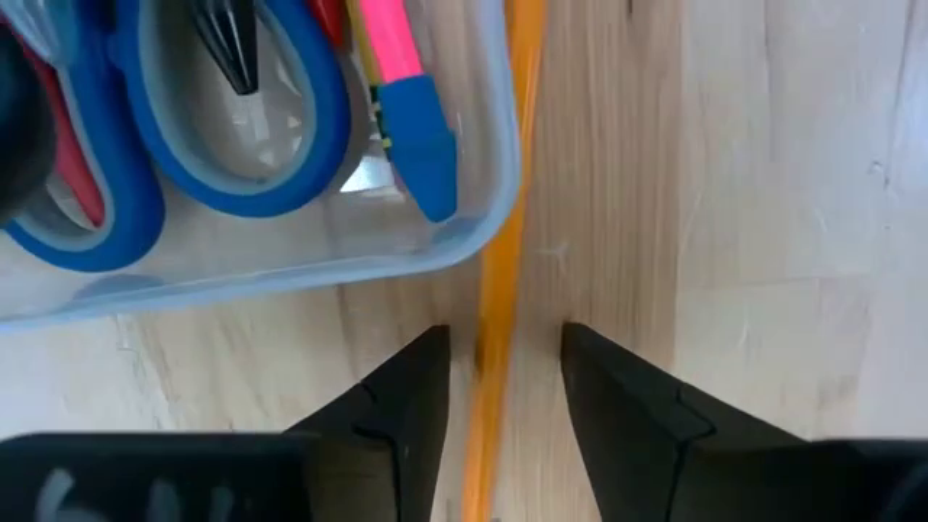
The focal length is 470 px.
Q1. How far should you strafe to line up with the orange pencil at (499, 290) (meters)?
A1. 0.003 meters left

Q2. To aim at the blue cap at (406, 100), where should the TCP go, across and up or down?
1. 0.021 meters right / 0.054 meters up
2. 0.021 meters left / 0.054 meters down
3. 0.021 meters left / 0.054 meters up
4. 0.021 meters right / 0.054 meters down
A2. 3.

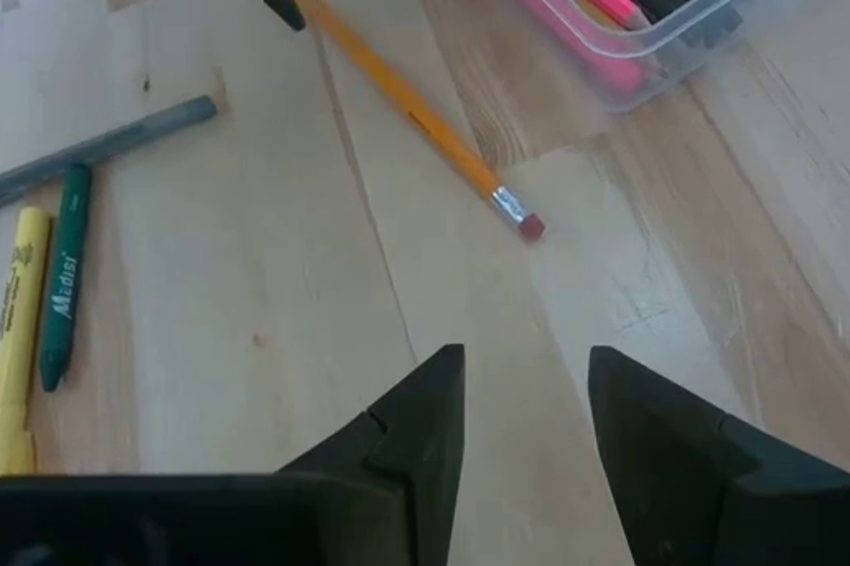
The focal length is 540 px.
Q3. How far should you strafe to line up with the yellow marker at (9, 344)?
1. 0.172 meters left
2. 0.172 meters right
A3. 1.

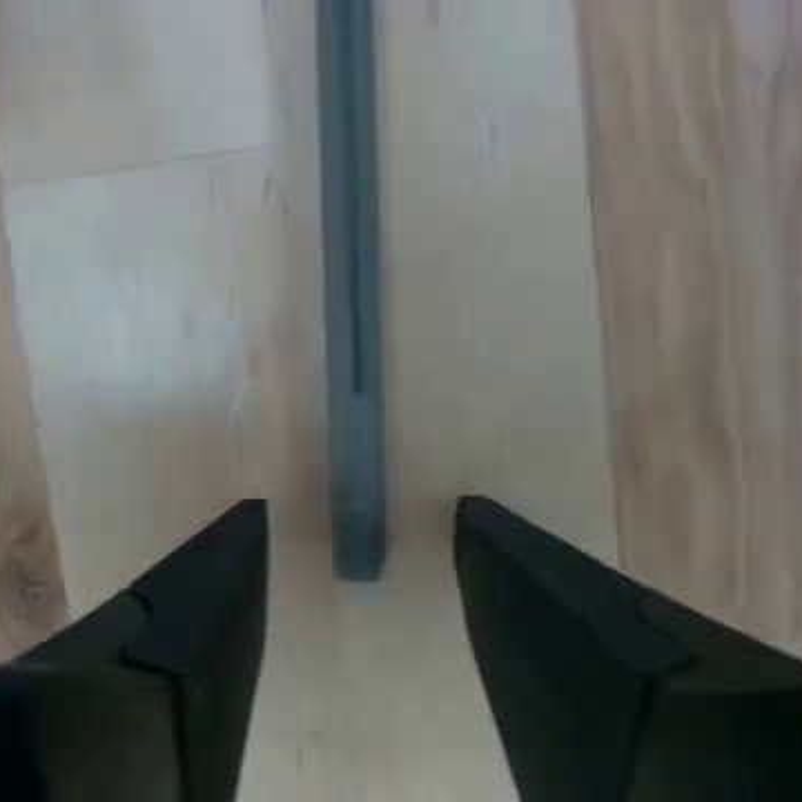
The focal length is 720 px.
Q4. How far should you strafe to line up with the grey pencil at (346, 268) (meters)?
A4. 0.004 meters left

